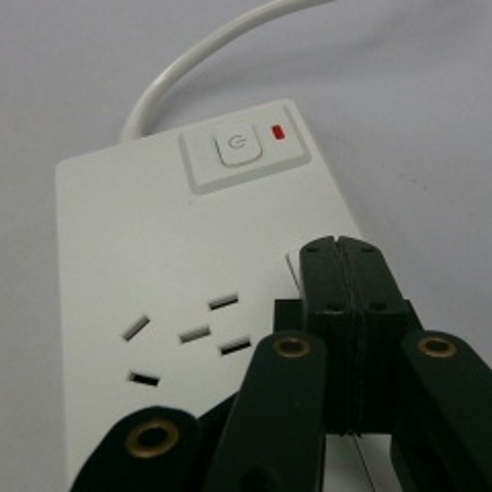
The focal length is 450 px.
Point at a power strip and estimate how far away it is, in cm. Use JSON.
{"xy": [193, 203], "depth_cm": 13.3}
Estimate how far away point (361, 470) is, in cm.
7.7
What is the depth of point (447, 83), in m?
0.189
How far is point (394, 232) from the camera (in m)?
0.152
